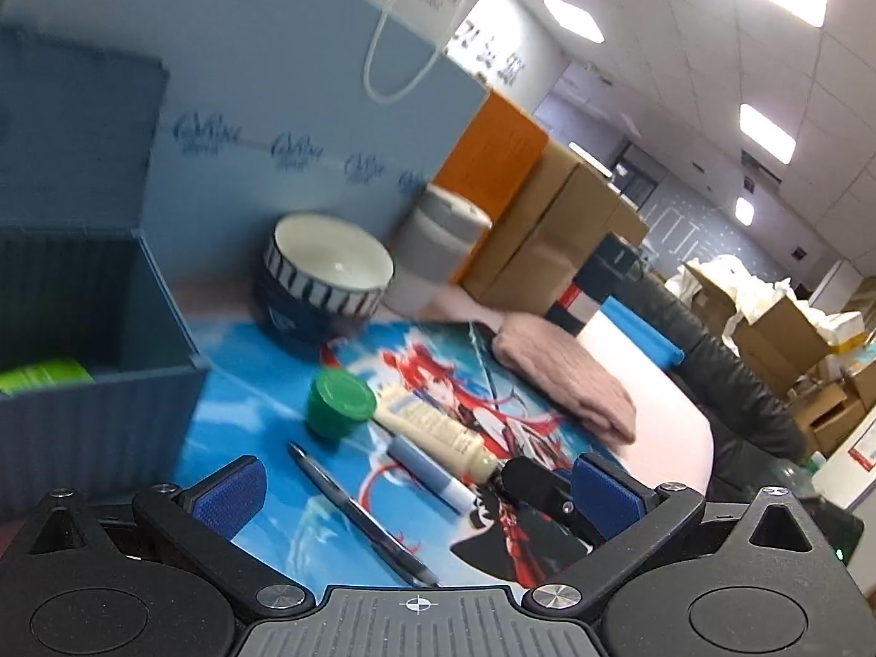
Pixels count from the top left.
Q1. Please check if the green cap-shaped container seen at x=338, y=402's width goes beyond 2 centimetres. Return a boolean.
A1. True

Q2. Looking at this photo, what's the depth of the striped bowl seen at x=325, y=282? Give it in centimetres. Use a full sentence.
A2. Measured from the camera, the striped bowl seen at x=325, y=282 is 35.0 centimetres away.

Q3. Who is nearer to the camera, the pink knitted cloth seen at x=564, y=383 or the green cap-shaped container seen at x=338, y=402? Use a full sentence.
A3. Of the two, the pink knitted cloth seen at x=564, y=383 and the green cap-shaped container seen at x=338, y=402, the one nearest the camera is the green cap-shaped container.

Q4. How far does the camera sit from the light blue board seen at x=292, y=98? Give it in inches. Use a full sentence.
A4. The light blue board seen at x=292, y=98 lies at roughly 12.0 inches from the camera.

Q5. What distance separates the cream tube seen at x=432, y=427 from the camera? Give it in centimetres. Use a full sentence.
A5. Measured from the camera, the cream tube seen at x=432, y=427 is 37.0 centimetres away.

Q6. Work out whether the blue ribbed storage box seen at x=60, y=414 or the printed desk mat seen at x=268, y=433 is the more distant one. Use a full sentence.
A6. Of the blue ribbed storage box seen at x=60, y=414 and the printed desk mat seen at x=268, y=433, the one with the larger depth is the printed desk mat.

